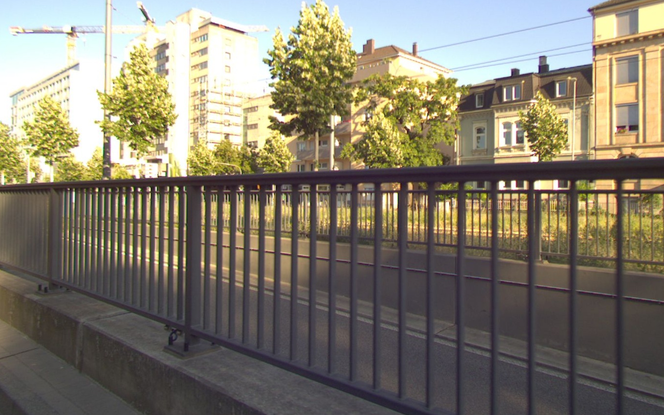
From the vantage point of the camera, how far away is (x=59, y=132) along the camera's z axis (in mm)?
26027

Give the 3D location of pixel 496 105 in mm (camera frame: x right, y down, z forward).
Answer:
(14639, -8773, 42220)

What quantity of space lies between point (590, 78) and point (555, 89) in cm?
285

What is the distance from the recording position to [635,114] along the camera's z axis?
35750mm

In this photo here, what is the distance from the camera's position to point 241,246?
11.4 meters

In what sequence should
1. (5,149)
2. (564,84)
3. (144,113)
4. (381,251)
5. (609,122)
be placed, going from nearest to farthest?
(381,251) → (144,113) → (5,149) → (609,122) → (564,84)

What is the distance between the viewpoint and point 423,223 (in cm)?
2223

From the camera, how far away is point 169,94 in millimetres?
20106

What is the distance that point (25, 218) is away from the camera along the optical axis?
5344mm

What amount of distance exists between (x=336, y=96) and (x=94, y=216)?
8482 millimetres

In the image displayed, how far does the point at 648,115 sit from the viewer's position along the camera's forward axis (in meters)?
35.0

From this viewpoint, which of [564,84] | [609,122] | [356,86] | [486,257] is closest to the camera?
[486,257]

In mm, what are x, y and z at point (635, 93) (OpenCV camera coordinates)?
(23322, -8478, 35588)

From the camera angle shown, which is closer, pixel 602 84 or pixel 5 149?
pixel 5 149

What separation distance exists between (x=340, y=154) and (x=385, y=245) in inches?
1591

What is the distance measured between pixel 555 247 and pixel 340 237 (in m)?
4.04

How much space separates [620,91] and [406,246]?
36.1m

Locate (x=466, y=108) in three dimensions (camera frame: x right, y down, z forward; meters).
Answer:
(13.05, -9.29, 46.24)

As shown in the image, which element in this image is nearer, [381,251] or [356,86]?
[381,251]

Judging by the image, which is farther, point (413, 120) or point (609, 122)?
point (413, 120)

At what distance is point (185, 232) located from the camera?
13.0 m

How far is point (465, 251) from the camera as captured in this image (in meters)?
8.16

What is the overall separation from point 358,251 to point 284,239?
7.05 ft
